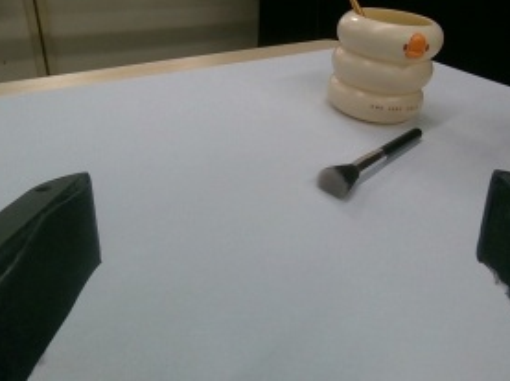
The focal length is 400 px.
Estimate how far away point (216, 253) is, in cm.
23.5
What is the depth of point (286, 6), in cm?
147.4
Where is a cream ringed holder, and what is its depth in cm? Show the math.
Position in the image: (383, 67)
Edge pixels: (336, 47), (428, 79)
Size in pixels = sqrt((428 - 336)^2 + (79 - 47)^2) = 97 px
Physical size ≈ 9.5 cm
Depth = focal length * physical size / size in pixels = 400 * 9.5 / 97 = 39.2 cm
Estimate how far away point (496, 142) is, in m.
0.395
